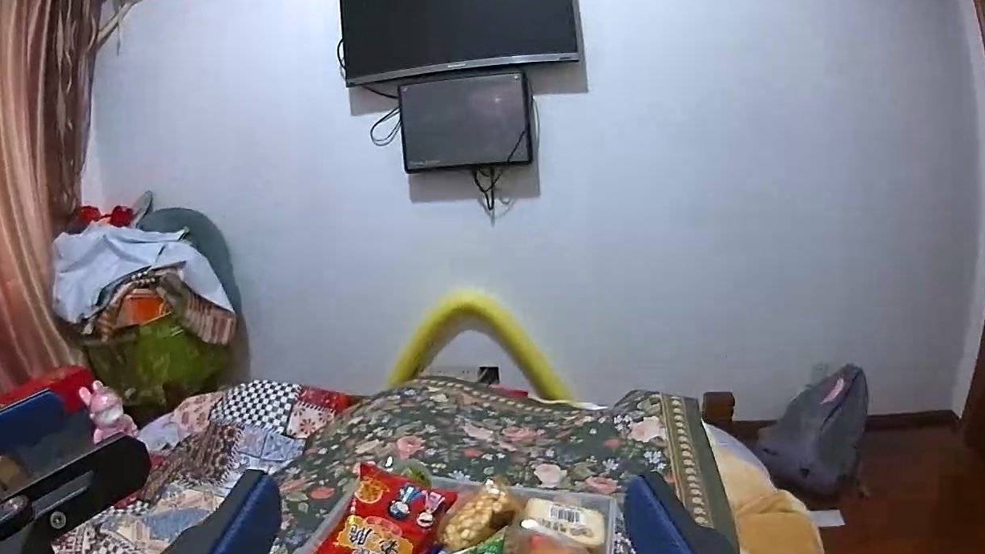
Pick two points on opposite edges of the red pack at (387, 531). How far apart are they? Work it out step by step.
Actual size: about 7.6 cm
Opposite edges: (345, 514), (429, 548)
Size in pixels = sqrt((429 - 345)^2 + (548 - 514)^2) = 91 px
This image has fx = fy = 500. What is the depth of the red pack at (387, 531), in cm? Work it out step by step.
Distance = focal length * actual size / size in pixels = 500 * 7.6 / 91 = 41.8 cm
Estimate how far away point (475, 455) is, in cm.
63.0
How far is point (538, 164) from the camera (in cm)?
141.5
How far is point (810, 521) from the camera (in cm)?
42.5
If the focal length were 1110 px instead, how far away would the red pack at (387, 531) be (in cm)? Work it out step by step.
Distance = focal length * actual size / size in pixels = 1110 * 7.6 / 91 = 92.7 cm
